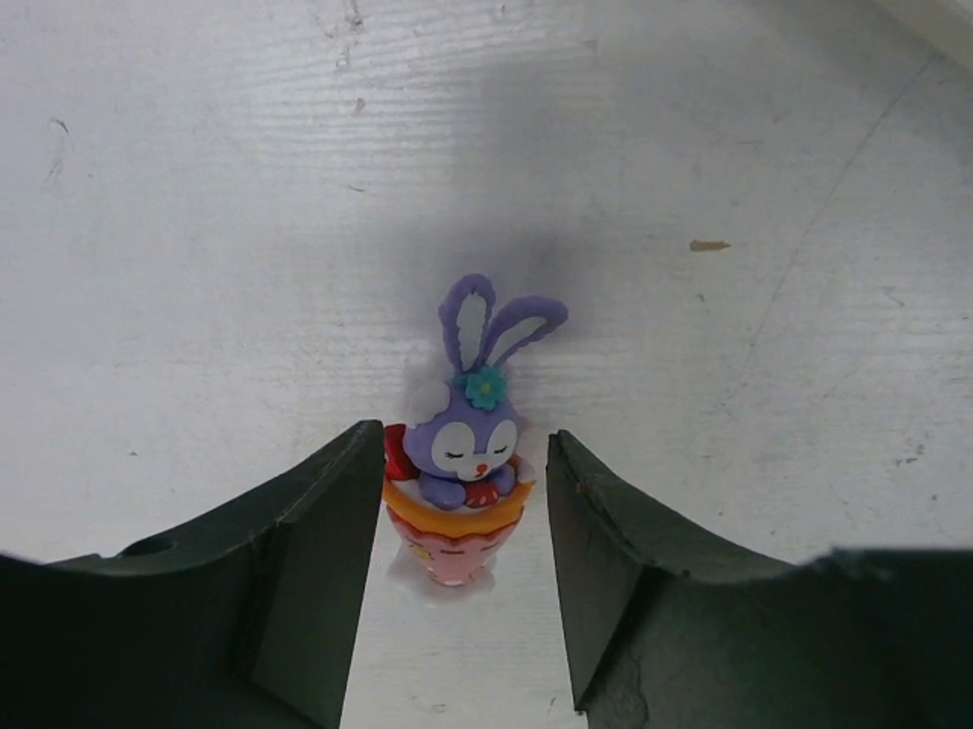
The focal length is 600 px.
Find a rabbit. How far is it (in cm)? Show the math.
Pixel: (464, 426)
Opposite edges: (441, 507), (505, 306)
Apparent size = √((505 − 441)² + (507 − 306)²) = 211 px
True size ≈ 6.3 cm
Depth = focal length × true size ÷ apparent size = 600 × 6.3 ÷ 211 = 17.9 cm
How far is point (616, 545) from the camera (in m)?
0.077
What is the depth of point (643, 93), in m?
0.172
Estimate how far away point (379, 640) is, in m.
0.258
